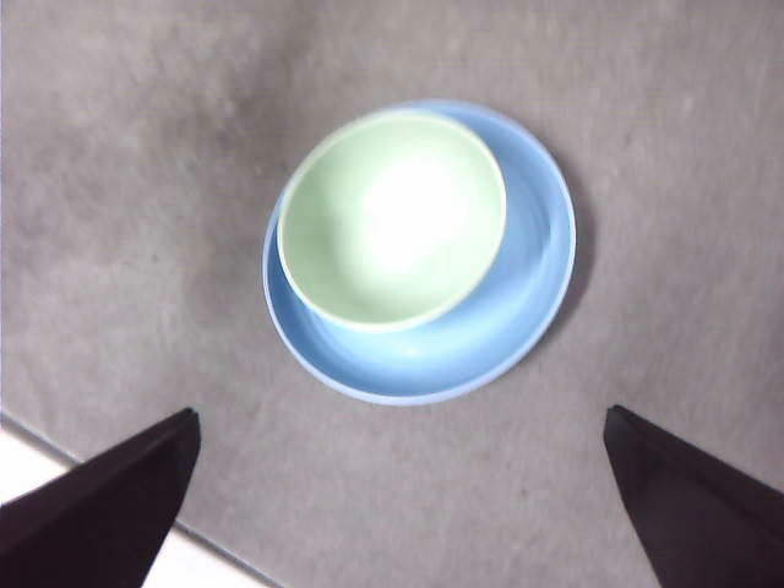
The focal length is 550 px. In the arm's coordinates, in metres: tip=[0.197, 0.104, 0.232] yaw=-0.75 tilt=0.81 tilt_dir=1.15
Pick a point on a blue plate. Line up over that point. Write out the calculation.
Blue plate: at (439, 360)
Spot straight below the gripper: (522, 479)
Gap right in the image ≈ -0.043 m
Gap up in the image ≈ 0.068 m
Image right, in the arm's axes = (cos(yaw), sin(yaw)) = (cos(-0.75), sin(-0.75)) = (0.732, -0.682)
Image up, in the arm's axes = (-sin(yaw), cos(yaw)) = (0.682, 0.732)
Move = gap right × image right + gap up × image up = -0.043 × (0.732, -0.682) + 0.068 × (0.682, 0.732) = (0.015, 0.079) m
Goal = tip + move = (0.197, 0.104) + (0.015, 0.079) = (0.212, 0.183) m
Distance to move = √(0.015² + 0.079²) = 0.080 m
Lined up before moving (within 0.02 m)? 0.080 ≥ 0.02, so no
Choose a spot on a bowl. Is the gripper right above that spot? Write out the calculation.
Bowl: at (393, 221)
Spot straight below the gripper: (522, 479)
Gap right in the image ≈ -0.071 m
Gap up in the image ≈ 0.166 m
Image right, in the arm's axes = (cos(yaw), sin(yaw)) = (cos(-0.75), sin(-0.75)) = (0.732, -0.682)
Image up, in the arm's axes = (-sin(yaw), cos(yaw)) = (0.682, 0.732)
Move = gap right × image right + gap up × image up = -0.071 × (0.732, -0.682) + 0.166 × (0.682, 0.732) = (0.061, 0.170) m
Goal = tip + move = (0.197, 0.104) + (0.061, 0.170) = (0.258, 0.274) m
Distance to move = √(0.061² + 0.170²) = 0.181 m
Lined up (within 0.02 m)? 0.181 ≥ 0.02, so no
